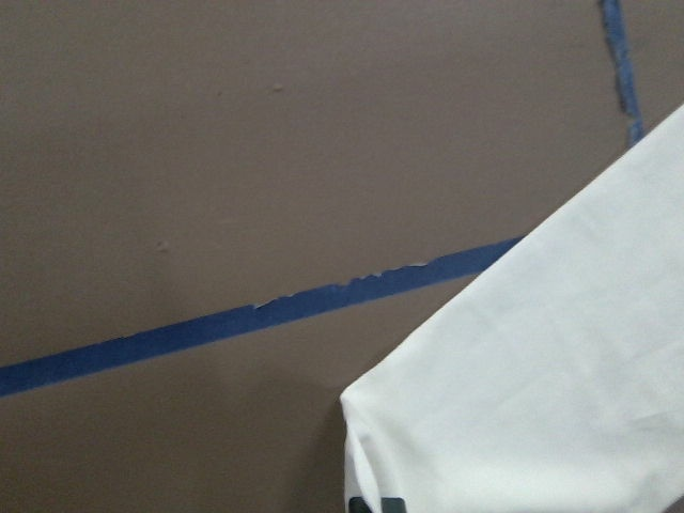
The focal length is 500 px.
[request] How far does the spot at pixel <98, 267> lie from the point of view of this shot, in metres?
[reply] 0.175 metres.
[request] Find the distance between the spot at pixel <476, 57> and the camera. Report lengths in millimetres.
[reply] 199 millimetres.
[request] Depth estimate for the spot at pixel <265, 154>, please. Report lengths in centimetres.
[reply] 18.5 centimetres.
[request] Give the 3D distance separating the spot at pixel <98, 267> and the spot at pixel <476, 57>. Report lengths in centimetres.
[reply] 16.4 centimetres.
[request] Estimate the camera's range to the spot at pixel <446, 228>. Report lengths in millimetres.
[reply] 197 millimetres.
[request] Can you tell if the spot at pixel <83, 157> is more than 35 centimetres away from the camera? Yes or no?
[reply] No.
